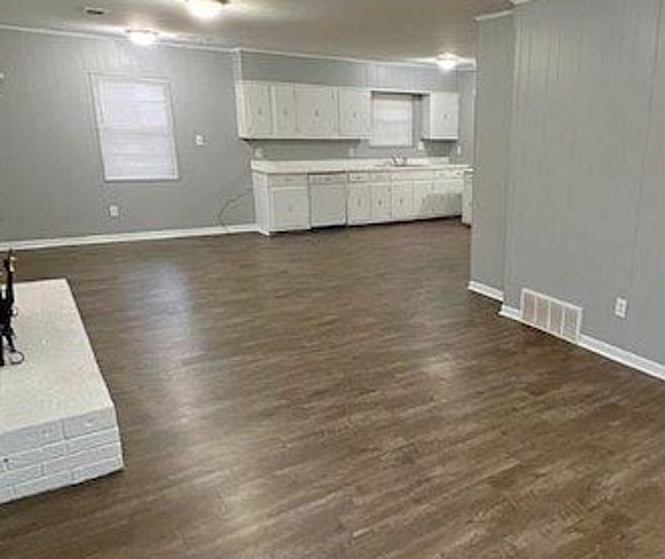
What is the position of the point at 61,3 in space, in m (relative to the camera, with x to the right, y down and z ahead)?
(-2.20, -2.33, 5.67)

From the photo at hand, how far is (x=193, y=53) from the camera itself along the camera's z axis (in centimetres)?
816

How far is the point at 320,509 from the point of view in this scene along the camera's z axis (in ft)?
8.12

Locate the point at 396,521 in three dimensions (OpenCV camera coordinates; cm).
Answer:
(28, 99, 235)

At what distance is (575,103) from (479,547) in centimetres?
304

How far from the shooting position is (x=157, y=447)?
3.09 meters

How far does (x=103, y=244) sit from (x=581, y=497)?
692 centimetres

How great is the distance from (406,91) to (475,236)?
481 cm

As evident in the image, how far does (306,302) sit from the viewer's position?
5342 millimetres

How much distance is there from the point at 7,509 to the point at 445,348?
2597 millimetres

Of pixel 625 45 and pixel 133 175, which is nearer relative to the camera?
pixel 625 45

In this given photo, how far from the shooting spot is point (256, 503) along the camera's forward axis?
101 inches

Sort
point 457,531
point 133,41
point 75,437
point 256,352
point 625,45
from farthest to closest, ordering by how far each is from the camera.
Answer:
point 133,41
point 256,352
point 625,45
point 75,437
point 457,531

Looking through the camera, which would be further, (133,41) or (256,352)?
(133,41)

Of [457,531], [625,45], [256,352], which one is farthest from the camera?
[256,352]

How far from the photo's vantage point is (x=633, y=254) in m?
3.54

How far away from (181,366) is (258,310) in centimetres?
120

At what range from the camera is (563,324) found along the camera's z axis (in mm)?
4161

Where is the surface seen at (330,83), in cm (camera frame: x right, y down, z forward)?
(7, -285, 888)

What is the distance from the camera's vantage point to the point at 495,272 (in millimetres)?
5255

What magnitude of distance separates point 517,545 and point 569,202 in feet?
8.77

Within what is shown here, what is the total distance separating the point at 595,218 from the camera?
381 cm
